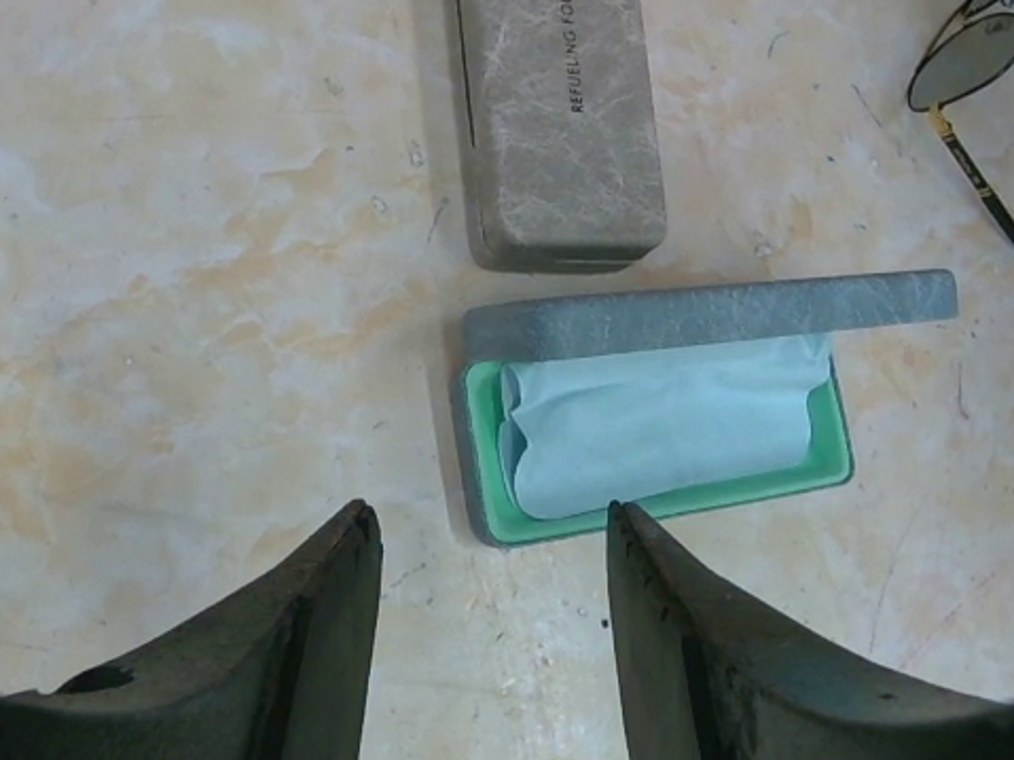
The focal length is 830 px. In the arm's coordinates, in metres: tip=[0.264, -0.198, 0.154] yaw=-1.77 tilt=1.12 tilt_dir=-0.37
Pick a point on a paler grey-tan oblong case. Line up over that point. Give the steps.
Paler grey-tan oblong case: at (566, 195)
Spot straight below the gripper: (362, 560)
Error right in the picture ~ 0.060 m
Error up in the picture ~ 0.123 m
Picture right, in the arm's axes = (cos(yaw), sin(yaw)) = (cos(-1.77), sin(-1.77)) = (-0.198, -0.980)
Picture up, in the arm's axes = (-sin(yaw), cos(yaw)) = (0.980, -0.198)
Move = error right * picture right + error up * picture up = 0.060 * (-0.198, -0.980) + 0.123 * (0.980, -0.198) = (0.109, -0.083) m
New position = tip + move = (0.264, -0.198) + (0.109, -0.083) = (0.373, -0.281) m
Distance to move = sqrt(0.109**2 + (-0.083)**2) = 0.137 m
Lined up before the move (within 0.02 m)? 0.137 >= 0.02, so no
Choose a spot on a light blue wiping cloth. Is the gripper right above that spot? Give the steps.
Light blue wiping cloth: at (598, 432)
Spot straight below the gripper: (362, 560)
Error right in the picture ~ 0.084 m
Error up in the picture ~ 0.048 m
Picture right, in the arm's axes = (cos(yaw), sin(yaw)) = (cos(-1.77), sin(-1.77)) = (-0.198, -0.980)
Picture up, in the arm's axes = (-sin(yaw), cos(yaw)) = (0.980, -0.198)
Move = error right * picture right + error up * picture up = 0.084 * (-0.198, -0.980) + 0.048 * (0.980, -0.198) = (0.030, -0.092) m
New position = tip + move = (0.264, -0.198) + (0.030, -0.092) = (0.294, -0.290) m
Distance to move = sqrt(0.030**2 + (-0.092)**2) = 0.097 m
Lined up (within 0.02 m)? 0.097 >= 0.02, so no
